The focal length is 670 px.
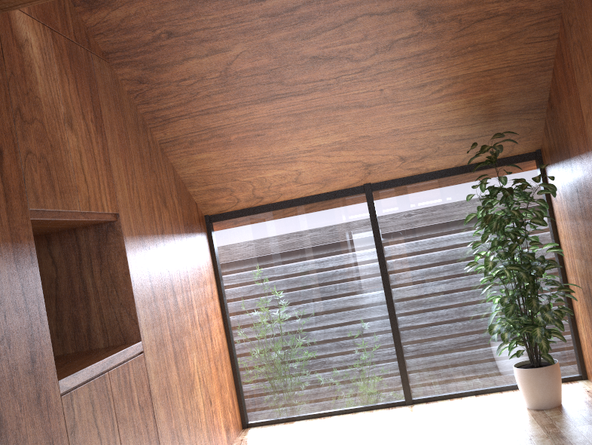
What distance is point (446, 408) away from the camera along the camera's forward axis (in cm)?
442

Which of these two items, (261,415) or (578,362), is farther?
(261,415)

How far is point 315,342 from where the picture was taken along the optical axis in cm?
478

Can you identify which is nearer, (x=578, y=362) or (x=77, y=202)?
(x=77, y=202)

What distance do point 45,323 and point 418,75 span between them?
2.47 metres

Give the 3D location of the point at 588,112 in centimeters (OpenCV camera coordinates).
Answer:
(149, -56, 344)

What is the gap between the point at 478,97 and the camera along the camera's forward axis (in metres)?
4.05

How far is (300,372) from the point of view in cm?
479

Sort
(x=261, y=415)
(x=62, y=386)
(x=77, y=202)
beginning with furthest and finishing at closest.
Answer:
(x=261, y=415) → (x=77, y=202) → (x=62, y=386)

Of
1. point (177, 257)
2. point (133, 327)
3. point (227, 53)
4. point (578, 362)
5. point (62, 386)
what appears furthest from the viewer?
point (578, 362)

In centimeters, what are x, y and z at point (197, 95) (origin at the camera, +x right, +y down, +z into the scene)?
(-56, -73, 381)

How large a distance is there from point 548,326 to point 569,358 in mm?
245

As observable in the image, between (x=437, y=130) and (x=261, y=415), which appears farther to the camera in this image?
(x=261, y=415)

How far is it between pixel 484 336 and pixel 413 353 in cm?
49

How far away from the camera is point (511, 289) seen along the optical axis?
4.60m

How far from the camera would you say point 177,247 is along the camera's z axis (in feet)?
13.5

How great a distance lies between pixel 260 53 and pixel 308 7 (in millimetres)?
380

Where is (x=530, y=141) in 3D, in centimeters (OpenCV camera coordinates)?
(155, -54, 447)

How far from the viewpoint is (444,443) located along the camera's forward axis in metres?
3.77

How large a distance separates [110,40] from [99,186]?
83 centimetres

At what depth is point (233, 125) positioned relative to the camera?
4.05 m

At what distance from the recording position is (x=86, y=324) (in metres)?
3.31

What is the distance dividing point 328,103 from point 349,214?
1031 millimetres
